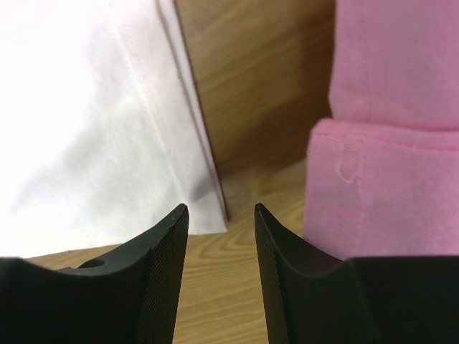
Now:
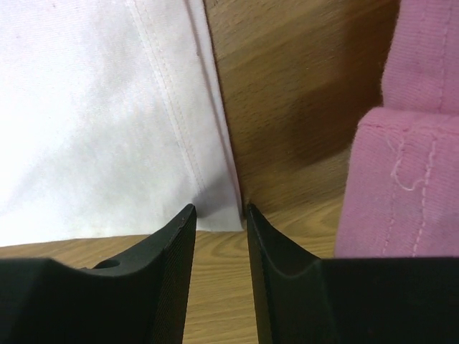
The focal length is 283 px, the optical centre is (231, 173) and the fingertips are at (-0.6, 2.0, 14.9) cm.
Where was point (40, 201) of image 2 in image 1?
[35, 214]
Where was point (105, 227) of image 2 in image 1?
[97, 237]
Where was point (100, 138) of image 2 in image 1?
[92, 154]
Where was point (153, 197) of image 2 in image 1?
[143, 206]
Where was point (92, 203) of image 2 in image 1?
[86, 214]
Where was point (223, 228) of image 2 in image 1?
[208, 230]
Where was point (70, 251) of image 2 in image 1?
[63, 263]
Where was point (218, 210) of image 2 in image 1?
[203, 214]
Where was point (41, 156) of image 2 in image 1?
[36, 172]
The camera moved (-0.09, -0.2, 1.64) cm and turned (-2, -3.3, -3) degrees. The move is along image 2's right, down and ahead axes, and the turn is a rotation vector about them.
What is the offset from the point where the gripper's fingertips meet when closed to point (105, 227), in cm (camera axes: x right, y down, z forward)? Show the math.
In image 1: (97, 237)
Lens distortion: small
With the camera's turn undone = (97, 237) rotated by (2, 3.3, 3) degrees = (114, 219)
Parallax in x = 114 − 105 = 9 px, too small to triangulate
Depth by eye ≈ 16.9 cm
Right of the camera = (x − centre x) × depth ÷ focal length = (105 − 231) × 16.9 ÷ 283 = -7.5 cm
Down from the camera = (y − centre y) × depth ÷ focal length = (227 − 173) × 16.9 ÷ 283 = 3.2 cm
Offset = (right, down, depth) − fingertips = (-7.5, 3.2, 16.9) − (-0.6, 2.0, 14.9) = (-6.9, 1.2, 2.0) cm
Between the fingers? no
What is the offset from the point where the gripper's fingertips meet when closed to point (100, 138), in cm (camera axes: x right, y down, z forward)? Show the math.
In image 1: (92, 154)
Lens distortion: small
With the camera's turn undone = (92, 154) rotated by (2, 3.3, 3) degrees = (113, 138)
Parallax in x = 113 − 100 = 13 px
Pixels from centre = 113 − 231 = -118 px
Depth = (focal length × move right − pixels from centre × move ahead) ÷ parallax = (283 × (-0.09) − (-118) × 1.64) ÷ 13 = (-25.47 − (-193.52)) ÷ 13 = 168.05 ÷ 13 = 12.9 cm
Right of the camera = (x − centre x) × depth ÷ focal length = (100 − 231) × 12.9 ÷ 283 = -6.0 cm
Down from the camera = (y − centre y) × depth ÷ focal length = (138 − 173) × 12.9 ÷ 283 = -1.6 cm
Offset = (right, down, depth) − fingertips = (-6.0, -1.6, 12.9) − (-0.6, 2.0, 14.9) = (-5.4, -3.6, -2.0) cm
Between the fingers? no
